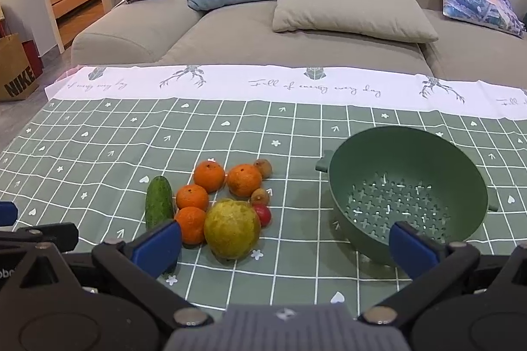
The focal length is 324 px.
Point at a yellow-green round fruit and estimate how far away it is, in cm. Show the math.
Position in the image: (232, 229)
Edge pixels: (203, 229), (261, 229)
Size in pixels = 261 - 203 = 58 px
Physical size: about 6.5 cm
Depth = focal length * physical size / size in pixels = 324 * 6.5 / 58 = 36.3 cm
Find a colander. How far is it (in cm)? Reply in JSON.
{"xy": [408, 197], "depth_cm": 43.4}
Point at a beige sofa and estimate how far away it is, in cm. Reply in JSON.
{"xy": [248, 29], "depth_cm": 88.5}
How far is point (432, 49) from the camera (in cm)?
82.6
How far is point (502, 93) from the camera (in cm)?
65.1
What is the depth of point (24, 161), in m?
0.487
